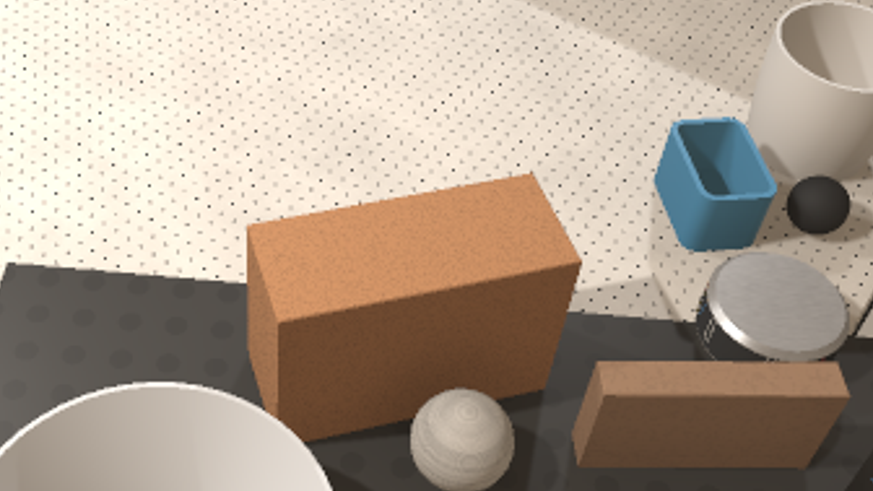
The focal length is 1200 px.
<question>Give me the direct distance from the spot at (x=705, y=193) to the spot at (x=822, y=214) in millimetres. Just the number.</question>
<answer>86</answer>
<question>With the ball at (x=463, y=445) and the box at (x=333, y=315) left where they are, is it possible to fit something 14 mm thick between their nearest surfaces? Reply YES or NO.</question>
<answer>NO</answer>
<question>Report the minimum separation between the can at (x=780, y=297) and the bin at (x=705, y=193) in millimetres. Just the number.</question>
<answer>30</answer>
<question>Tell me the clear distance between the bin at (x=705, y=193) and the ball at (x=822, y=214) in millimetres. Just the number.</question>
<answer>22</answer>
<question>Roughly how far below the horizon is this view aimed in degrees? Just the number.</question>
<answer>48</answer>
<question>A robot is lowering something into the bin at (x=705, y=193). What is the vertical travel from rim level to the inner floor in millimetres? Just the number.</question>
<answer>45</answer>
